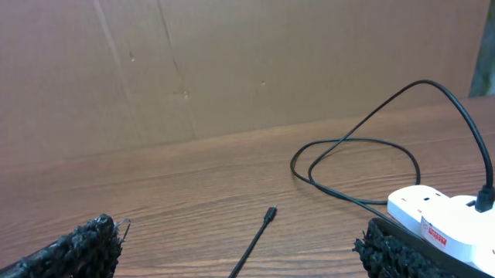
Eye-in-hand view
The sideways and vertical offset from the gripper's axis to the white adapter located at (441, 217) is 19 centimeters to the right and 10 centimeters down.
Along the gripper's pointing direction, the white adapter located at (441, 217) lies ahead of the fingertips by 12 centimeters.
